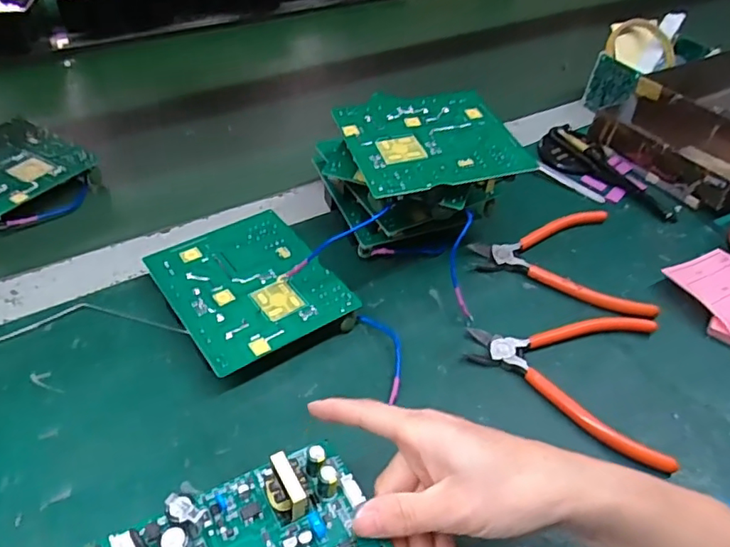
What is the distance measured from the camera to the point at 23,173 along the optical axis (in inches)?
19.47

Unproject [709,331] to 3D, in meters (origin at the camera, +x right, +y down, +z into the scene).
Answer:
(0.267, 0.045, 0.437)

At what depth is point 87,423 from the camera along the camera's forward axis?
34.8 cm

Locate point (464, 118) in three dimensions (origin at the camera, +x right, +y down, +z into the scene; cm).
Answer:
(8.1, -12.7, 45.6)

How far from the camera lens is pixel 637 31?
0.649 meters

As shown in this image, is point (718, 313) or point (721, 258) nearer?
point (718, 313)

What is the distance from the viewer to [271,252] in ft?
1.430

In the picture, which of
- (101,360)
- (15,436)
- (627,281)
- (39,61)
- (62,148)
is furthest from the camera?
(39,61)

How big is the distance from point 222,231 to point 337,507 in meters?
0.254

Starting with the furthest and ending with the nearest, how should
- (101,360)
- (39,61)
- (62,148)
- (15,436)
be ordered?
(39,61) → (62,148) → (101,360) → (15,436)

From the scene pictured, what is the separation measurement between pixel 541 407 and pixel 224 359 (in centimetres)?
21.7

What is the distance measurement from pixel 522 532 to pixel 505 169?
0.842 feet

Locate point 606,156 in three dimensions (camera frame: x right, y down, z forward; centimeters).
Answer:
(25.2, -12.2, 58.6)

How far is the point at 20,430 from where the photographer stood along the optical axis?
342mm

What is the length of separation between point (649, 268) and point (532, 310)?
0.115 metres

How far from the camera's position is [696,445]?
368mm

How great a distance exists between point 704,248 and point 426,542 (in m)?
0.391

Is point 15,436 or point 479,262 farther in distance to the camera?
point 479,262

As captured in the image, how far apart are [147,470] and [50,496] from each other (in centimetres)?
5.3

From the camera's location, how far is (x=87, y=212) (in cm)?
51.2

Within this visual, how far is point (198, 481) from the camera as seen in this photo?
1.071 feet

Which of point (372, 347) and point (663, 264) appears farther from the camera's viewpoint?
point (663, 264)

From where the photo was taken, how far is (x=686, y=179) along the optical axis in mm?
534
